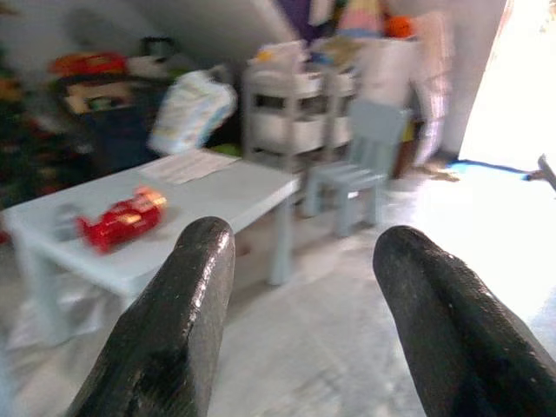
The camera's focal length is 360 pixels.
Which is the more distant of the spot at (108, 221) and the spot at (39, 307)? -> The spot at (39, 307).
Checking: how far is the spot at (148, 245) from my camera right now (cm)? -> About 82.3 cm.
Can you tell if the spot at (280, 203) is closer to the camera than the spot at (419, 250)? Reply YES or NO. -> NO.
